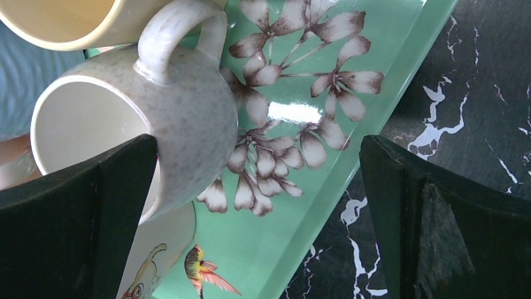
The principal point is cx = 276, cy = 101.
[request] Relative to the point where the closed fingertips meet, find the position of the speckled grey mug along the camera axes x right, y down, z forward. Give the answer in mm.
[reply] (-43, -21, 9)
